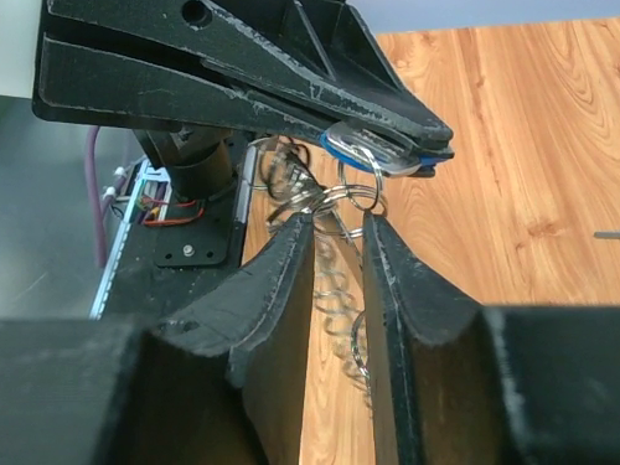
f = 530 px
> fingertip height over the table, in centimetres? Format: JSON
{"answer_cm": 30.4}
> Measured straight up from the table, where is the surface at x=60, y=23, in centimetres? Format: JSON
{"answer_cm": 34.4}
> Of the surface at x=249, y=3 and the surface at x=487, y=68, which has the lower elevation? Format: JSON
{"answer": "surface at x=487, y=68"}
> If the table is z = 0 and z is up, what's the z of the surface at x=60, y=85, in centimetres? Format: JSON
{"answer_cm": 33.0}
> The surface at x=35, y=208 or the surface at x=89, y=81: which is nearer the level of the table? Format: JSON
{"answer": "surface at x=35, y=208"}
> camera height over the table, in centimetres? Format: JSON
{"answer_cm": 42.8}
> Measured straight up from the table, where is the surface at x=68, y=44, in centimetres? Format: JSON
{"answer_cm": 34.0}
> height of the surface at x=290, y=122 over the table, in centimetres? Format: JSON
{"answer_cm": 31.8}
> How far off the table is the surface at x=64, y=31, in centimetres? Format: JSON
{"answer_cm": 34.2}
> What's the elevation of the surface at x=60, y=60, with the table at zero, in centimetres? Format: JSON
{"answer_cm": 33.7}
